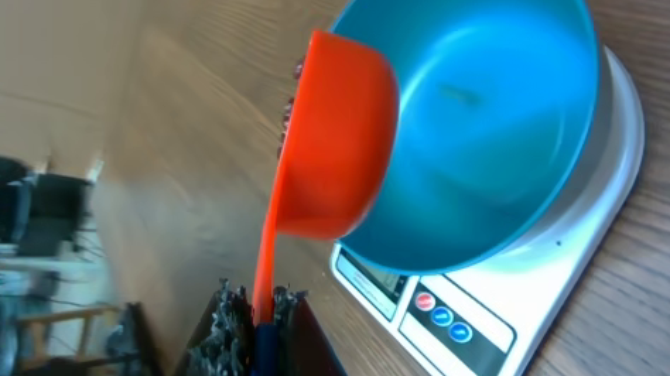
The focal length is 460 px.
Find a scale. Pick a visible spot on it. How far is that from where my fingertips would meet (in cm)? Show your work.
Where the fingertips would meet: pixel (272, 316), depth ≈ 9.5 cm
Scale: pixel (467, 317), depth ≈ 26.7 cm
Forward = object depth - fingertip depth = 26.7 - 9.5 = 17.2 cm
Right of the fingertips ≈ 11.4 cm
Down from the fingertips ≈ 6.4 cm
Straight-line distance = √(forward² + right² + down²) = √(17.2² + 11.4² + 6.4²) = 21.6 cm
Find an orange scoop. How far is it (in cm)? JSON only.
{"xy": [338, 144], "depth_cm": 11.7}
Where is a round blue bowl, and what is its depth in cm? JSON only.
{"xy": [469, 13], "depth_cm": 26.4}
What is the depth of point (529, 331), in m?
0.24
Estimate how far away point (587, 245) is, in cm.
22.4
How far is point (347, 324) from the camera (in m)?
0.36
